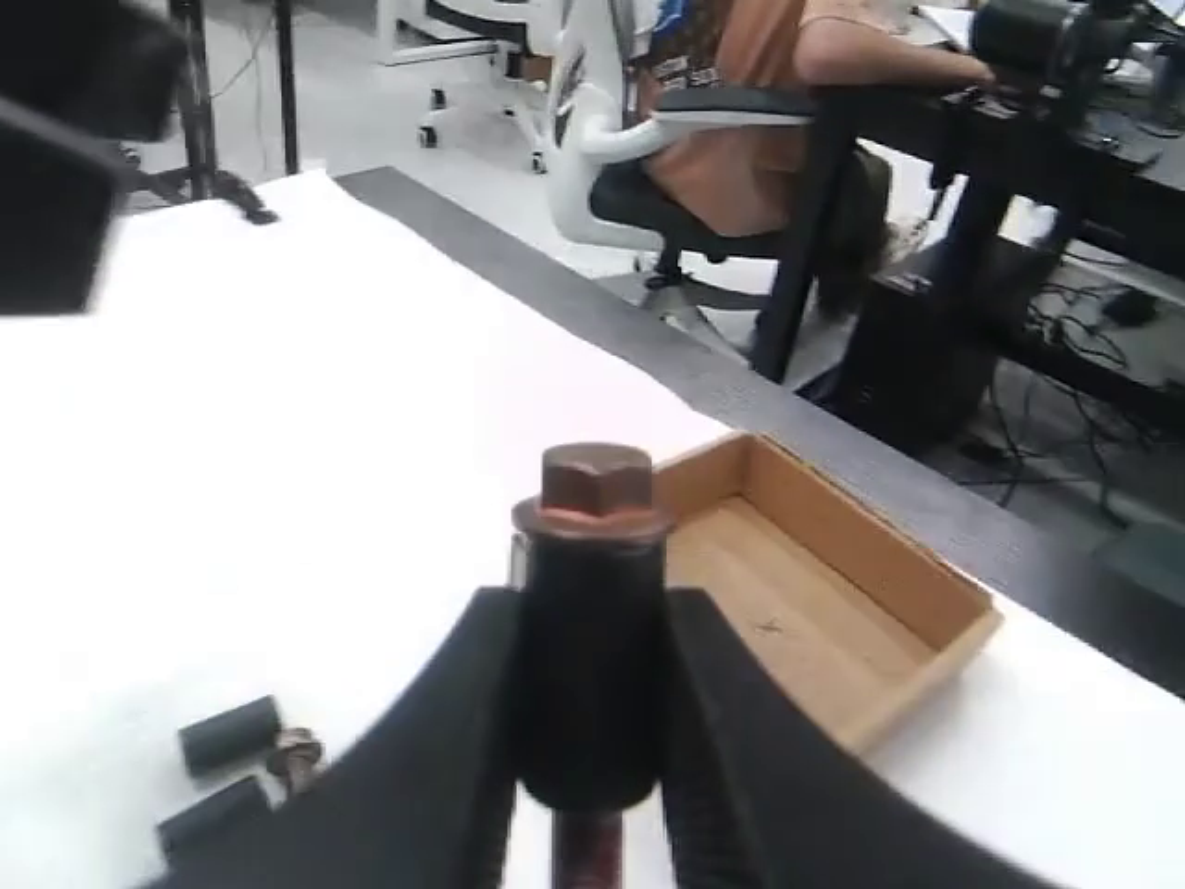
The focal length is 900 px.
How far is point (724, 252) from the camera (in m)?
1.698
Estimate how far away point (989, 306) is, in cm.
176.9
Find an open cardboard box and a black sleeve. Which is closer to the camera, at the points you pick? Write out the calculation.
Open cardboard box: at (815, 591), depth: about 44.4 cm
Black sleeve: at (587, 649), depth: about 10.5 cm
Comparison: 10.5 < 44.4
Closer: black sleeve
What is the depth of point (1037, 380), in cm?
215.8
